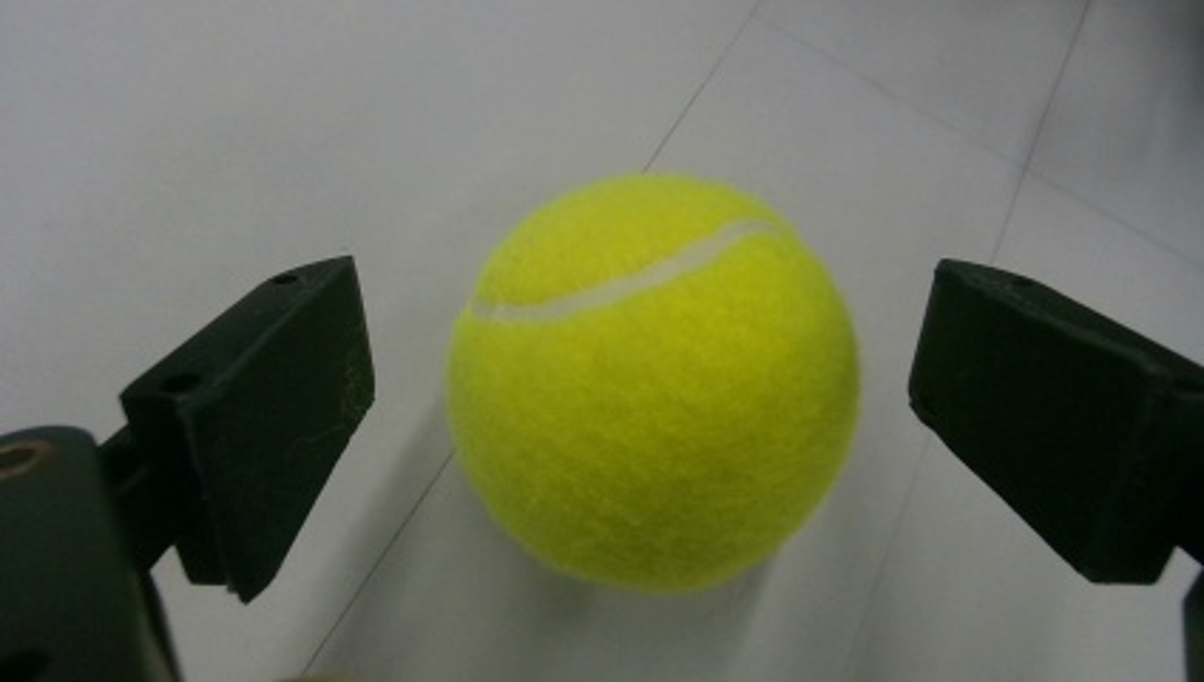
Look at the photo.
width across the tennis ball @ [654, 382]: 0.056 metres
